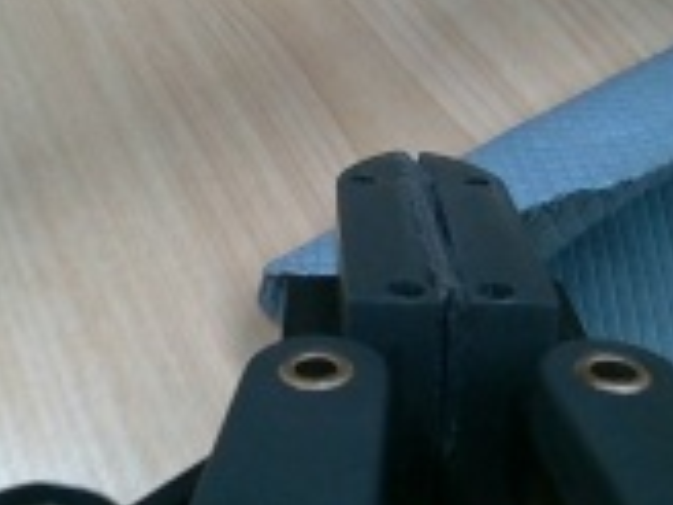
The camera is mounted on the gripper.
Operator: Using depth, how far is pixel x=383, y=39 from pixel x=313, y=112?
[a] 0.9 cm [b] 1.5 cm [c] 4.8 cm [d] 2.7 cm
Robot: [d]
Operator: How far is pixel x=478, y=470 from pixel x=629, y=30?
[a] 5.6 cm [b] 9.1 cm [c] 15.1 cm
Robot: [c]
Operator: Depth to pixel x=478, y=470, please.
[a] 7.9 cm [b] 5.0 cm
Robot: [a]
Operator: Tell me how far into the scene pixel x=441, y=137 sits, measured from the camera.
[a] 18.3 cm [b] 27.4 cm
Robot: [a]
Operator: Pixel x=313, y=112 is how far from the camera?
[a] 34.5 cm [b] 5.4 cm [c] 10.0 cm [d] 18.5 cm
Robot: [d]
Operator: What distance is pixel x=629, y=30 from the camera at?
[a] 28.8 cm [b] 41.3 cm [c] 20.1 cm
Robot: [c]
Operator: Pixel x=80, y=441: more than 34 cm from the lens or not?
[a] Yes [b] No
Robot: [b]
